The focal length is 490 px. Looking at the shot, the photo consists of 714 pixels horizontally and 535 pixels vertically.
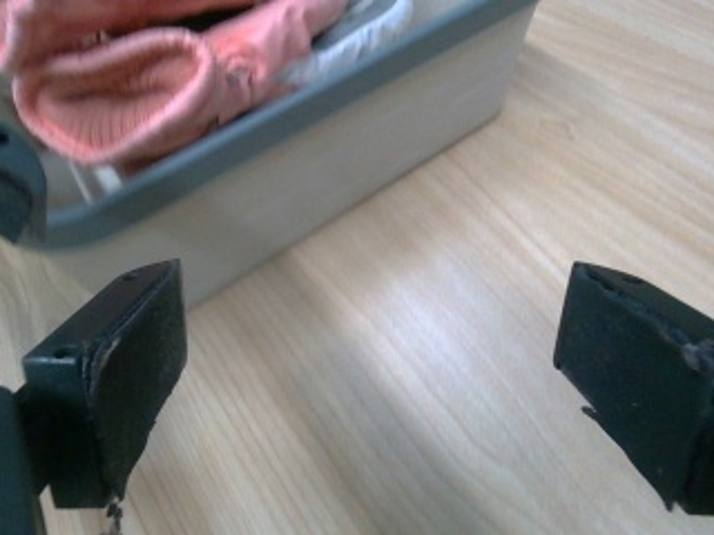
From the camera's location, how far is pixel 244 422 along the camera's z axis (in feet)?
0.643

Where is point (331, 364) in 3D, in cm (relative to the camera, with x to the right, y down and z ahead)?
(-1.1, 4.2, 20.8)

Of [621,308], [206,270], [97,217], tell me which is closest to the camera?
[621,308]

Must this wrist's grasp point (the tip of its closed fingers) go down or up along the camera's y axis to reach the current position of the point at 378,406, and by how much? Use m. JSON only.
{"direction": "down", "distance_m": 0.050}

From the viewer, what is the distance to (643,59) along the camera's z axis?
306mm

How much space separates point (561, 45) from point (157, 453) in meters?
0.329

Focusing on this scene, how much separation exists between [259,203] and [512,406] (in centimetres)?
13.0

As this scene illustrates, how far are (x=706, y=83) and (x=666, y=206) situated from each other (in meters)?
0.101

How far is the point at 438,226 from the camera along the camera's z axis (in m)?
0.245

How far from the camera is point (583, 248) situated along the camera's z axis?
0.234 metres

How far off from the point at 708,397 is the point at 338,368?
15.4 centimetres

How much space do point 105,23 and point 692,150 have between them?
28.7cm

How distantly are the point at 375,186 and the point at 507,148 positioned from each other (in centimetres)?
7.9

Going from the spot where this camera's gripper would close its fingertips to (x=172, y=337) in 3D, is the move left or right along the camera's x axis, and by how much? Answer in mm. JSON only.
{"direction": "left", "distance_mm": 34}

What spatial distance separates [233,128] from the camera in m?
0.161

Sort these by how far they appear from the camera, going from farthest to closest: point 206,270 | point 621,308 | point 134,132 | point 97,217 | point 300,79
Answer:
1. point 300,79
2. point 206,270
3. point 134,132
4. point 97,217
5. point 621,308

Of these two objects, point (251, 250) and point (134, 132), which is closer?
point (134, 132)

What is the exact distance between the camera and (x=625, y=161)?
26.2 centimetres

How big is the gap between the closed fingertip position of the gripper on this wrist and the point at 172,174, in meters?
0.082

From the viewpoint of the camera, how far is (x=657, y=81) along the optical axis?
29.5 centimetres

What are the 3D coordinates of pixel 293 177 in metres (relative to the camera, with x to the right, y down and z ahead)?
(-0.027, -0.037, 0.199)

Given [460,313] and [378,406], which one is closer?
[378,406]

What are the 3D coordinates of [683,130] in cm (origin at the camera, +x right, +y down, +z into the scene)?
(17.5, -7.4, 27.3)

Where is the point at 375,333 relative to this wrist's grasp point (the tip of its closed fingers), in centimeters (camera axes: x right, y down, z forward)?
(0.7, 2.3, 10.2)

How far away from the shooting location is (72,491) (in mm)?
63

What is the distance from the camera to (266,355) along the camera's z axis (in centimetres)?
21.1

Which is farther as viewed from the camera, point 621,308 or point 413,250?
point 413,250
